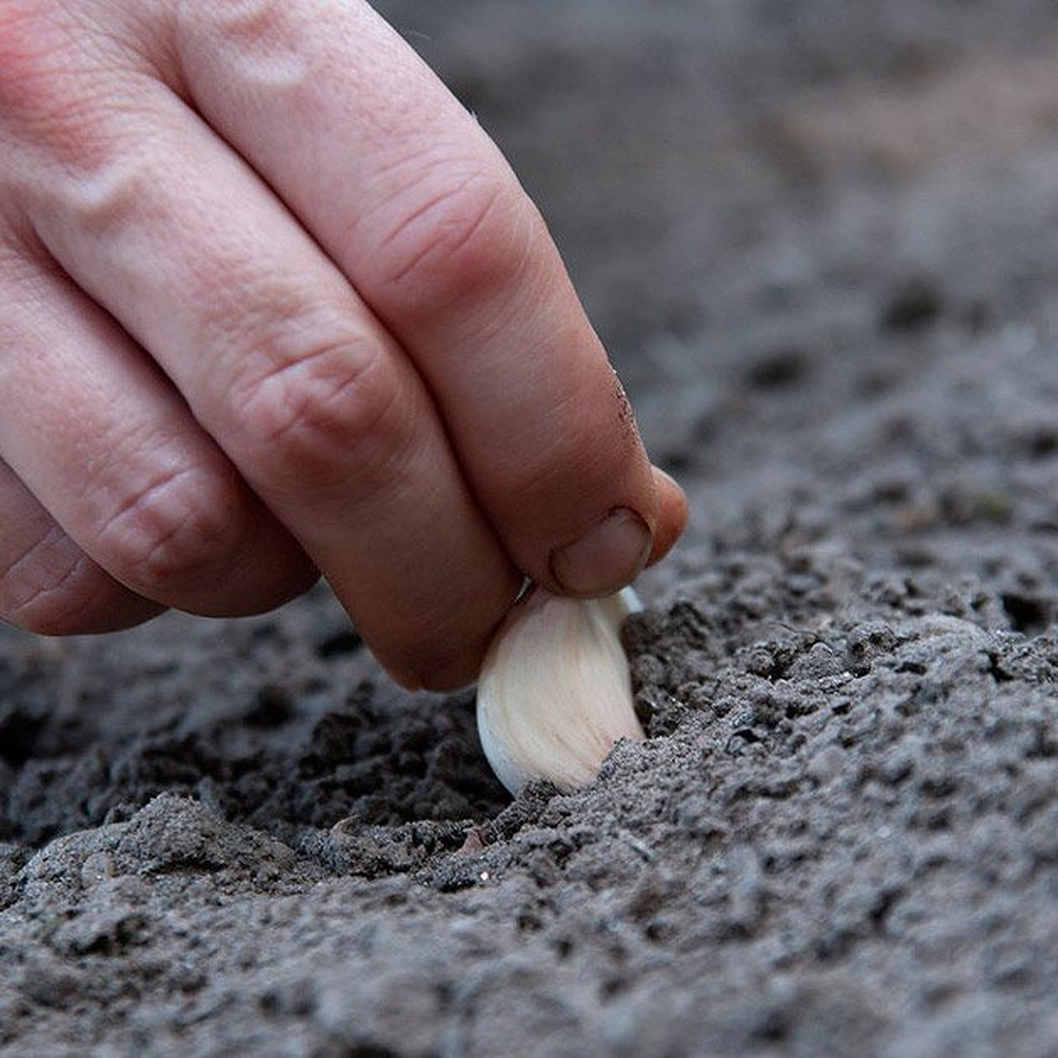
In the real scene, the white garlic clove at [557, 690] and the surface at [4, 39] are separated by 8.9 centimetres, point to point.
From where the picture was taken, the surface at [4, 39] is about 23.1 centimetres away.
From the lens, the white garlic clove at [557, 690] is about 24.8 centimetres away.
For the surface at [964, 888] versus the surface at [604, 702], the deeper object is the surface at [604, 702].
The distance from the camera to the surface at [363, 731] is 27.3 centimetres.
